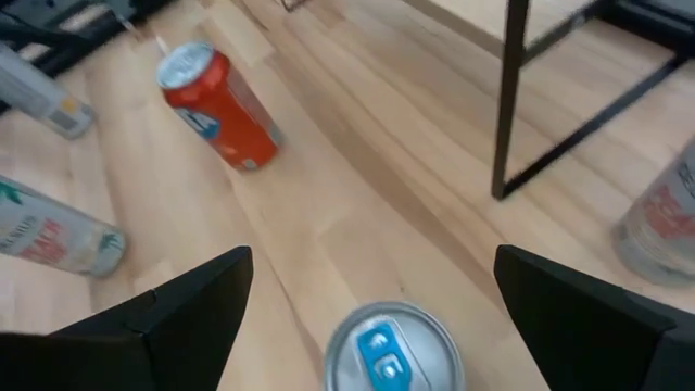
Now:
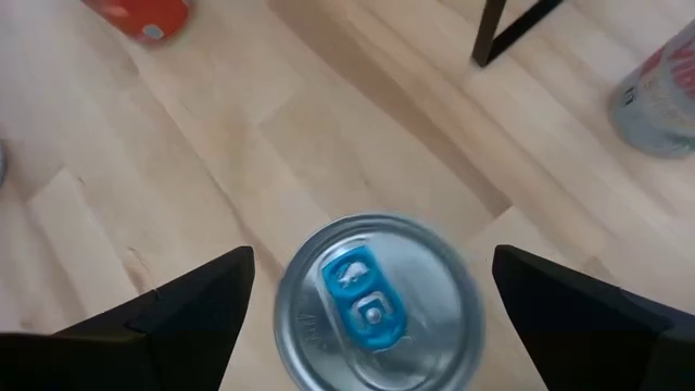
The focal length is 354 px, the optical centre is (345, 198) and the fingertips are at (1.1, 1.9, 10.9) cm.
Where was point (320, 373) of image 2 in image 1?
out of view
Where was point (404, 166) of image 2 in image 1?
[434, 278]
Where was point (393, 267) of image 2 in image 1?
[406, 340]
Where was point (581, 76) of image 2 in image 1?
[585, 213]
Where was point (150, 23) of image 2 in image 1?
[248, 157]
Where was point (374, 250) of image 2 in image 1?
[393, 327]
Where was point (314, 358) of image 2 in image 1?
out of view
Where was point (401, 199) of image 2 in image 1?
[429, 304]
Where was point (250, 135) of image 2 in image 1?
[310, 244]
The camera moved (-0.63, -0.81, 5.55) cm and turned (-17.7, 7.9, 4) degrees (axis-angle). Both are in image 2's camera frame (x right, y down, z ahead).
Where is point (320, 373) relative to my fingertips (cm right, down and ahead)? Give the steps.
Match in image 1: out of view, so can't triangulate
Depth ≈ 9.0 cm
Right of the camera = (x − centre x) × depth ÷ focal length = (320 − 345) × 9.0 ÷ 354 = -0.6 cm
Down from the camera = (y − centre y) × depth ÷ focal length = (373 − 198) × 9.0 ÷ 354 = 4.4 cm
From the fingertips = (right, down, depth) − fingertips = (-0.6, 4.4, 9.0) − (1.1, 1.9, 10.9) = (-1.7, 2.5, -1.9) cm
Between the fingers? maybe
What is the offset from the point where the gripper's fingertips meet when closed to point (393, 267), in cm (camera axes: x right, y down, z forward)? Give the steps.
Match in image 1: (406, 340)
Lens distortion: small
Corrected for the turn = (406, 340) rotated by (17.7, -7.9, -4) degrees = (359, 220)
Parallax in y = 220 − 267 = -47 px
Pixels from centre = 220 − 198 = 22 px
Depth = (focal length × move down − pixels from centre × move ahead) ÷ parallax = (354 × (-0.81) − 22 × 5.55) ÷ (-47) = (-286.74 − 122.1) ÷ (-47) = -408.84 ÷ (-47) = 8.7 cm
Right of the camera = (x − centre x) × depth ÷ focal length = (393 − 345) × 8.7 ÷ 354 = 1.2 cm
Down from the camera = (y − centre y) × depth ÷ focal length = (267 − 198) × 8.7 ÷ 354 = 1.7 cm
From the fingertips = (right, down, depth) − fingertips = (1.2, 1.7, 8.7) − (1.1, 1.9, 10.9) = (0.1, -0.2, -2.2) cm
Between the fingers? yes
